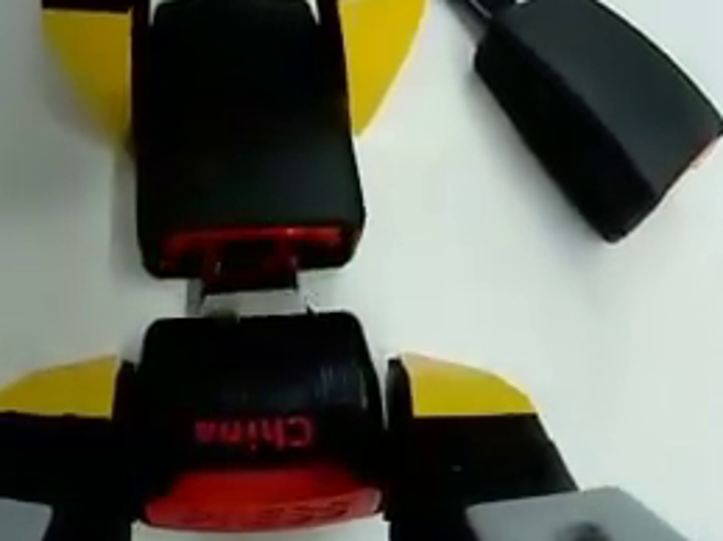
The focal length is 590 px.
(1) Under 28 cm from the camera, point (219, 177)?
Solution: yes
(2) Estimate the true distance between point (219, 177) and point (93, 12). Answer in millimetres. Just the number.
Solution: 45
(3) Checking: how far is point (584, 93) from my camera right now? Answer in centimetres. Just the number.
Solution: 15.5
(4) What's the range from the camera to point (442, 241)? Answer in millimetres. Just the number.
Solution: 165
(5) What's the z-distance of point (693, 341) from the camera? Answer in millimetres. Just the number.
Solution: 173
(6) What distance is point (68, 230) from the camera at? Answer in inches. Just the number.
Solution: 5.6
